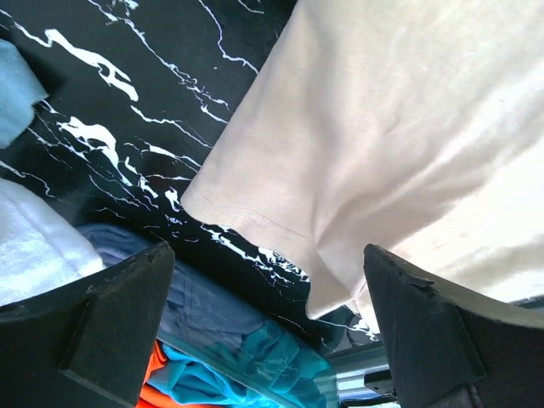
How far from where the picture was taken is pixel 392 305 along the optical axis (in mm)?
114

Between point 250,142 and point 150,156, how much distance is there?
74mm

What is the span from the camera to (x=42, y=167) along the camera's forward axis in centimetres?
24.6

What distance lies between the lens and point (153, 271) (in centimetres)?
12.4

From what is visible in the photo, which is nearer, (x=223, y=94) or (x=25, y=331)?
(x=25, y=331)

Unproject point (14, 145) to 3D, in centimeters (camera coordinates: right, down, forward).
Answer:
(-18.7, -4.4, 23.6)

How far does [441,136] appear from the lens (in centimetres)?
15.3

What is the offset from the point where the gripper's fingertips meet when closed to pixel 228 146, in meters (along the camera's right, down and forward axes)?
(-0.023, -0.052, 0.032)

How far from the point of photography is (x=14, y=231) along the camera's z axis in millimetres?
192

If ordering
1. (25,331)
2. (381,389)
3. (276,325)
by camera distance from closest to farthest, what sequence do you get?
(25,331) → (276,325) → (381,389)

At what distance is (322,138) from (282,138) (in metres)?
0.021

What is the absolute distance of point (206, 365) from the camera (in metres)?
0.223

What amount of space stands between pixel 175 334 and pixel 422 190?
0.185 m

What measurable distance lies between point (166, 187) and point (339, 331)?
20.9 centimetres

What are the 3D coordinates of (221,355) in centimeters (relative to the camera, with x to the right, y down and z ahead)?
(-3.8, 11.0, 24.4)

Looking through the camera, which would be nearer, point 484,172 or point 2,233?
point 484,172

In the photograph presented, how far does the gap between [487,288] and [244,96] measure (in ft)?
0.616

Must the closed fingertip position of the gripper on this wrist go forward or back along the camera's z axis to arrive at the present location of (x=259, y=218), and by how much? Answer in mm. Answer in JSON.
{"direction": "forward", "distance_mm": 61}

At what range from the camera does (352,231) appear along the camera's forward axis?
0.595 feet

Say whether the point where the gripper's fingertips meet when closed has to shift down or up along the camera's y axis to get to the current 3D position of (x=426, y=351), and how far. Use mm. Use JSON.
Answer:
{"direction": "down", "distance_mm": 20}

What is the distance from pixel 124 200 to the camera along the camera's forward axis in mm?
250

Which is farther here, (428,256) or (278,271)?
(278,271)

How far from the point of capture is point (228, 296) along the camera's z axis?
0.287 metres

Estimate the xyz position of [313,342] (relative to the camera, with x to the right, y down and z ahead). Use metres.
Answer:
(0.041, 0.139, 0.340)

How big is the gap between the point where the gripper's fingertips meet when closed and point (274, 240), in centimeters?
7.2

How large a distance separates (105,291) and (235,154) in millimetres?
112

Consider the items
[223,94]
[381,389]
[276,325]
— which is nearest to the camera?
[223,94]
